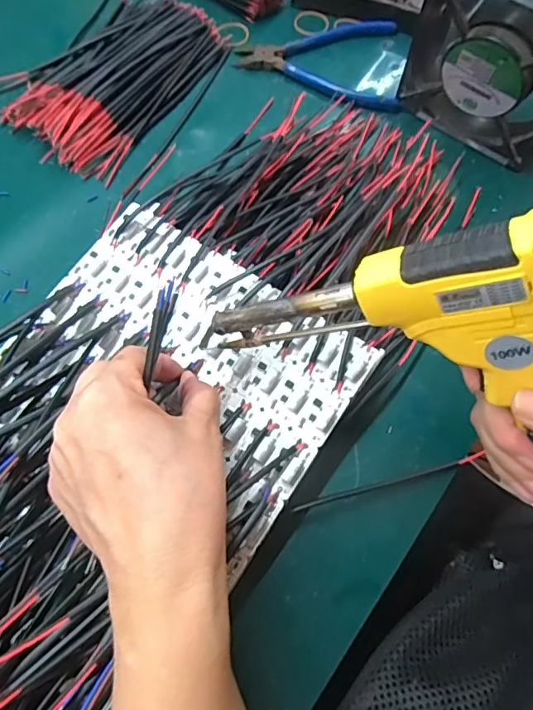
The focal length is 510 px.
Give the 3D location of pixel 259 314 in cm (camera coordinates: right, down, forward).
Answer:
(-0.4, -2.1, 25.9)

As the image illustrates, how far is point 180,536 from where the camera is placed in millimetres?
200

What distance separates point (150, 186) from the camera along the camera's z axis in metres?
0.390

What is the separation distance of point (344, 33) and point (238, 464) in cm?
40.9

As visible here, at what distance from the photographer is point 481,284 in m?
0.199

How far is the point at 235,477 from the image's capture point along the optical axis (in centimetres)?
28.1

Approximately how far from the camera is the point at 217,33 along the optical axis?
448 mm

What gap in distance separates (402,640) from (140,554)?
0.197 metres

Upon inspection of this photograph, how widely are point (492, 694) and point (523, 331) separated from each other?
0.205 meters

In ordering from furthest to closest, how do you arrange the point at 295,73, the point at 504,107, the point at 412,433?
the point at 295,73, the point at 504,107, the point at 412,433

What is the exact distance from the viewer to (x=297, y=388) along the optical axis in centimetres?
30.2

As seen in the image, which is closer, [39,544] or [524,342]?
[524,342]

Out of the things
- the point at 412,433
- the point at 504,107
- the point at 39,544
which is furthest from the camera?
the point at 504,107

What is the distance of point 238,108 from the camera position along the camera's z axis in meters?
0.427

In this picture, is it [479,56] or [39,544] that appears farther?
[479,56]

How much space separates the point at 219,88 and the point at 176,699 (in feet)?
1.439

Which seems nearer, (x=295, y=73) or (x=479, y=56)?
(x=479, y=56)

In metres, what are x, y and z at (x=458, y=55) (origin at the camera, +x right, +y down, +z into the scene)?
(0.138, -0.215, 0.355)

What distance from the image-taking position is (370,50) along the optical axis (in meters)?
0.459

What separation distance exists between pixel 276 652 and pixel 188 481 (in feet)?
0.458

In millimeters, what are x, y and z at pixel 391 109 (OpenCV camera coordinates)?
(108, -211, 425)

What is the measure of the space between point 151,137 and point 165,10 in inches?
5.83

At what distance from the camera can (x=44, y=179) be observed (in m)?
0.392
